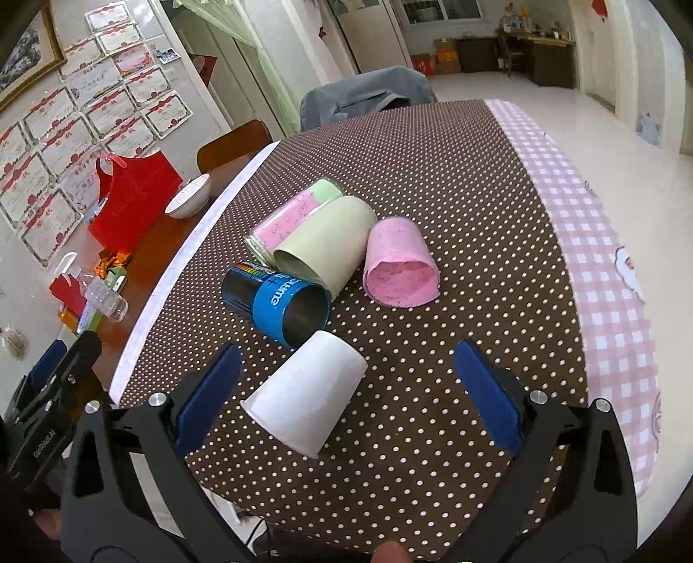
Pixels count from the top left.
Which has the larger depth value, the spot at pixel (428,63) or the spot at pixel (152,268)? Answer in a sentence.
For the spot at pixel (428,63) versus the spot at pixel (152,268), the deeper object is the spot at pixel (428,63).
Which has the larger depth value, the spot at pixel (183,316) or the spot at pixel (412,471)? Answer in a sentence.
For the spot at pixel (183,316) versus the spot at pixel (412,471), the deeper object is the spot at pixel (183,316).
the depth at the spot at pixel (450,284)? Answer in a sentence.
Seen from the camera, the spot at pixel (450,284) lies at a depth of 25.3 cm.
Given 10 cm, is the spot at pixel (458,274) nearer the camera than that? True or false?
false
What's the camera depth reading for the spot at pixel (549,258)? Answer in a sentence.
From the viewpoint of this photo, the spot at pixel (549,258) is 22.1 cm away.
From the spot at pixel (450,284), how far is the spot at pixel (458,274)? Answer in a sentence.
The segment joining the spot at pixel (450,284) and the spot at pixel (458,274) has a length of 1.5 cm.
Next, the distance between the spot at pixel (412,471) and the spot at pixel (549,258). Answer in a sentence.
distance from the spot at pixel (412,471) to the spot at pixel (549,258) is roughly 23.9 cm
